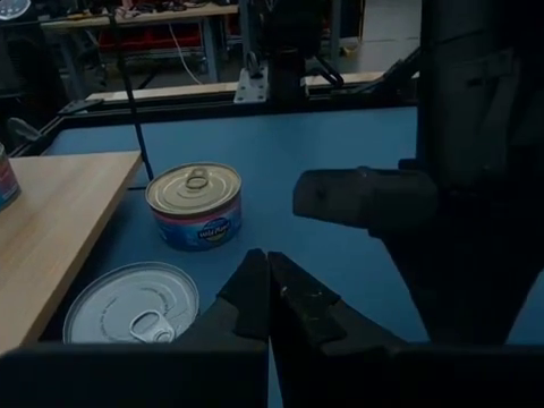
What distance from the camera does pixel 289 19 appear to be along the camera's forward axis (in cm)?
47.6

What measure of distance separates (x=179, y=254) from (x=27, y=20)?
1.24 meters

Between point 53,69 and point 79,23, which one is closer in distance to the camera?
point 53,69

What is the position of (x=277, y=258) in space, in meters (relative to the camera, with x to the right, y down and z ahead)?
(0.001, 0.015, 0.101)

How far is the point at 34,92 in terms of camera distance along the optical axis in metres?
1.25

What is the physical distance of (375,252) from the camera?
0.30m

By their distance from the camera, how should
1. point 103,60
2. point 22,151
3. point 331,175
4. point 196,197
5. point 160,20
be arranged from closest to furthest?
1. point 331,175
2. point 196,197
3. point 22,151
4. point 160,20
5. point 103,60

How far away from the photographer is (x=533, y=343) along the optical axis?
24.4 cm

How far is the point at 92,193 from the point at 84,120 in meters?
0.32

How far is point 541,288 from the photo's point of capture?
0.27 m

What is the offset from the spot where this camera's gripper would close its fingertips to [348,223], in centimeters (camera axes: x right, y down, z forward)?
(2.7, -1.3, 2.3)

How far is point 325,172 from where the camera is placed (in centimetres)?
13.7

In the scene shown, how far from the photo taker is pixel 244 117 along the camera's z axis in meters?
0.56

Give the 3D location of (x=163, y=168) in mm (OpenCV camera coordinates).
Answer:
(-133, -44, 439)

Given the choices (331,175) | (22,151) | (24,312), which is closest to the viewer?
(331,175)

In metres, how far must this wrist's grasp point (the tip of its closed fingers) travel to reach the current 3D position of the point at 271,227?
0.23

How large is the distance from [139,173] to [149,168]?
0.03 metres

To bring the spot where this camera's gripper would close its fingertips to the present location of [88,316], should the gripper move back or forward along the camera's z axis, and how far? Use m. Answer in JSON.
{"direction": "forward", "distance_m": 0.112}

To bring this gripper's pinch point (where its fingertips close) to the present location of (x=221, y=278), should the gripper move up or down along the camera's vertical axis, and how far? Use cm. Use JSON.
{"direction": "down", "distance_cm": 3.9}

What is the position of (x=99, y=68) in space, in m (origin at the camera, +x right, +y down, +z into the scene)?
(-1.723, -1.350, 3.511)

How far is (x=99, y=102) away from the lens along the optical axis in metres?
0.62

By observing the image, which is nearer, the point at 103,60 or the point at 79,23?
the point at 79,23

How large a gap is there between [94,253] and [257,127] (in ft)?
0.95

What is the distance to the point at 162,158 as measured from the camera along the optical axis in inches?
18.22

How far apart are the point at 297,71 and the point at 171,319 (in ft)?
1.42

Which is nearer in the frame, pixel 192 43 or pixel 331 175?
pixel 331 175

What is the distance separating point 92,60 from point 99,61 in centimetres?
8.4
